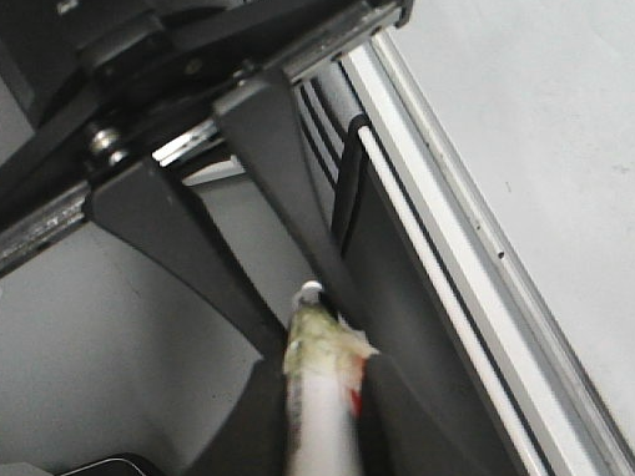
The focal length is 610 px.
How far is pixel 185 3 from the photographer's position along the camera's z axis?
0.511ft

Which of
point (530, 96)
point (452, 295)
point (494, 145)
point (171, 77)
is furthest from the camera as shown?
point (452, 295)

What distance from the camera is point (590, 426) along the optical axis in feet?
0.928

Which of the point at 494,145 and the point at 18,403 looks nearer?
the point at 494,145

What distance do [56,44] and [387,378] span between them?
119mm

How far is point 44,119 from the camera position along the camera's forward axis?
0.164 metres

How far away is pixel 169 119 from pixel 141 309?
1091mm

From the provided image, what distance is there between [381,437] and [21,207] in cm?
13.7

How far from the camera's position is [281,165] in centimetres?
16.3

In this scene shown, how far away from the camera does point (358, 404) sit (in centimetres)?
10.0

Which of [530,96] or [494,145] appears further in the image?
[494,145]

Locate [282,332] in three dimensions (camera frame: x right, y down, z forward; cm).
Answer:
(-0.9, 2.6, 16.6)

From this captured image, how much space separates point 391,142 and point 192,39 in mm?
283

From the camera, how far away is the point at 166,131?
168 millimetres

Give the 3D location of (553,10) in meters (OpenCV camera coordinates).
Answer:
(0.092, -0.088, 0.238)

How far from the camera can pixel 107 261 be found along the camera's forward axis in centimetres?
125.2

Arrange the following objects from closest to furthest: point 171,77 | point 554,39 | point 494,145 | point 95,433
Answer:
point 171,77, point 554,39, point 494,145, point 95,433

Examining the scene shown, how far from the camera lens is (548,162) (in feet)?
0.869

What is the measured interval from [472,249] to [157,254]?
0.249m

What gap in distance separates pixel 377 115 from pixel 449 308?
0.145m

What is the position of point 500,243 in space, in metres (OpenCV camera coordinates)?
(0.096, 0.003, 0.319)

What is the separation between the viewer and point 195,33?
6.18 inches

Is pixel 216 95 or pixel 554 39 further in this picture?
pixel 554 39
